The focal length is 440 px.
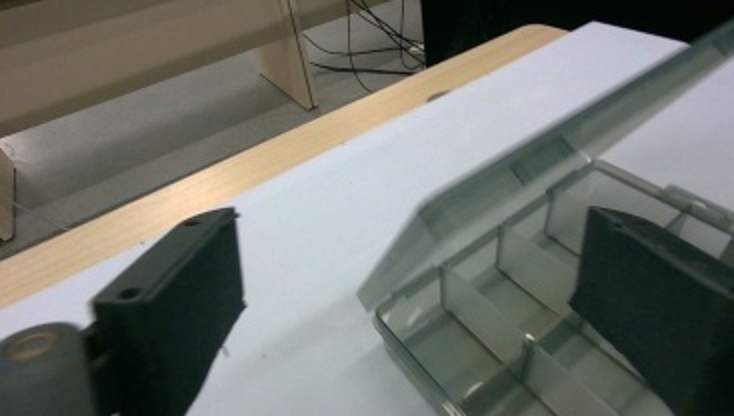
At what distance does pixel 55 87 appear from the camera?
134.0 centimetres

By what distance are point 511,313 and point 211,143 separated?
1752 mm

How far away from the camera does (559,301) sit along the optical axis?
0.251m

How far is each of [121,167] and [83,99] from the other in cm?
41.5

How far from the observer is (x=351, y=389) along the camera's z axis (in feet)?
0.801

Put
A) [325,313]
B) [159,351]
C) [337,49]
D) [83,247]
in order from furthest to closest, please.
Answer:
[337,49]
[83,247]
[325,313]
[159,351]

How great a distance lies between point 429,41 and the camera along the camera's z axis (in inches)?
57.87

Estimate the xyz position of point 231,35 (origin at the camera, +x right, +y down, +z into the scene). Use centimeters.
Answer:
(-49.0, -62.4, 156.0)

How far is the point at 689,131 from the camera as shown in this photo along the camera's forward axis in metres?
0.377

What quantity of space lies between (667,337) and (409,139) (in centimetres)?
36.1

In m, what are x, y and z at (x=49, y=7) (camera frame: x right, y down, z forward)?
(-0.896, -0.567, 1.224)

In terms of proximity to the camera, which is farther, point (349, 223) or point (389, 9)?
point (389, 9)

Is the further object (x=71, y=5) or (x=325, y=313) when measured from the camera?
(x=71, y=5)

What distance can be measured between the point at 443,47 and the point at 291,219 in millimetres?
1298

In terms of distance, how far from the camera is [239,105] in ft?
6.715

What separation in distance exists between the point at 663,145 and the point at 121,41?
4.979ft

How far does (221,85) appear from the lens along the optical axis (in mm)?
2236

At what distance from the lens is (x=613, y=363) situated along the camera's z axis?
233 millimetres

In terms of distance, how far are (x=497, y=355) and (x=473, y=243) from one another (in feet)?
0.215

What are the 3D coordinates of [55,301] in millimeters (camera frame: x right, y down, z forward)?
(-233, 69, 328)

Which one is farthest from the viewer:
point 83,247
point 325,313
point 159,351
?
point 83,247

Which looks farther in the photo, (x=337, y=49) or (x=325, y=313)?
(x=337, y=49)

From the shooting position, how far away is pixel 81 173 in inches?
69.72
